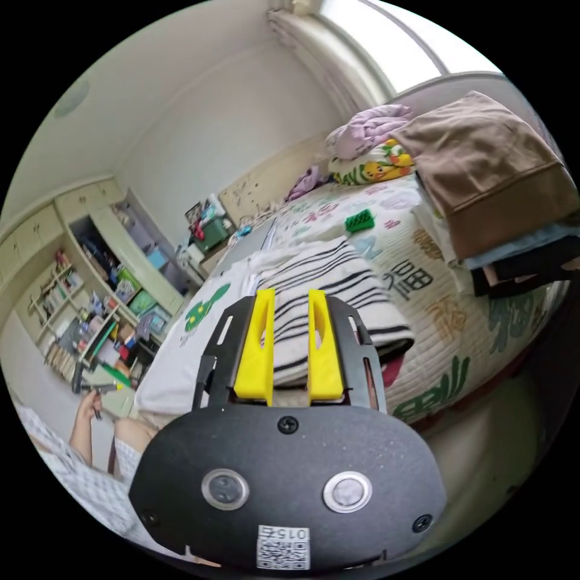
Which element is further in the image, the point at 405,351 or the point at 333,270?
the point at 333,270

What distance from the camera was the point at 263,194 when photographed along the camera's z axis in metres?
2.217

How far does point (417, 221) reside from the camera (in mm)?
391

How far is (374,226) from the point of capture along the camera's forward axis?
1.597 ft

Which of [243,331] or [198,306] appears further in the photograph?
[198,306]

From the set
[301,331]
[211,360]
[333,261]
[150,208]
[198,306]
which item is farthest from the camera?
[150,208]

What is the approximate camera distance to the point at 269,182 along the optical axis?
2.135 metres

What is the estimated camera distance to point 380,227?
468 millimetres

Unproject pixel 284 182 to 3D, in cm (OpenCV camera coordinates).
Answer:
(-8.9, -158.9, 212.3)

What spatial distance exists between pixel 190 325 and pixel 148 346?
1.927 metres

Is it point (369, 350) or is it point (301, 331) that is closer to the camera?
point (369, 350)

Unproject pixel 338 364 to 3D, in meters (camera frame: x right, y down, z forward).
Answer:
(0.020, 0.030, 0.068)

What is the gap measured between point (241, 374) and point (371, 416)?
52mm

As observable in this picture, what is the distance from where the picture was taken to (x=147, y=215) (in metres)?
2.239

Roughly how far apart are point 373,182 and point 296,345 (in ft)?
3.903

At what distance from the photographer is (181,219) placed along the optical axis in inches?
94.45

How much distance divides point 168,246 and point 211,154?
5.850 feet

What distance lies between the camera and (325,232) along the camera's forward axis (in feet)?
1.908

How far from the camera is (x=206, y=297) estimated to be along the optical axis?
0.859 m

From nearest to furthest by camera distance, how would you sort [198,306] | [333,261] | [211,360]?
1. [211,360]
2. [333,261]
3. [198,306]

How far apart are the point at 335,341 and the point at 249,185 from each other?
8.921 feet

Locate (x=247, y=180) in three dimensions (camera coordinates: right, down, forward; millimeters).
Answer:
(-635, -1677, 2133)

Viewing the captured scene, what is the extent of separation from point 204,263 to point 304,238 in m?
2.088
